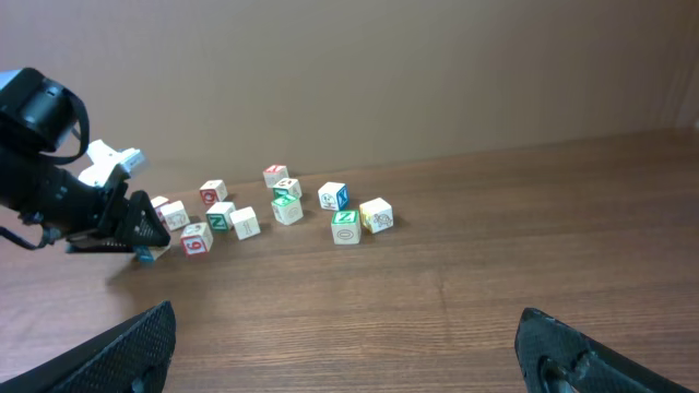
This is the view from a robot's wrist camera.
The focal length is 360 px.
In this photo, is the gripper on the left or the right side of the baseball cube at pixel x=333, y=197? right
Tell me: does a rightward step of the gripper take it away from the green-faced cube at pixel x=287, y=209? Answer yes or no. yes
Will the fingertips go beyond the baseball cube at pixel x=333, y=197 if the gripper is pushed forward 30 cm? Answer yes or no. no
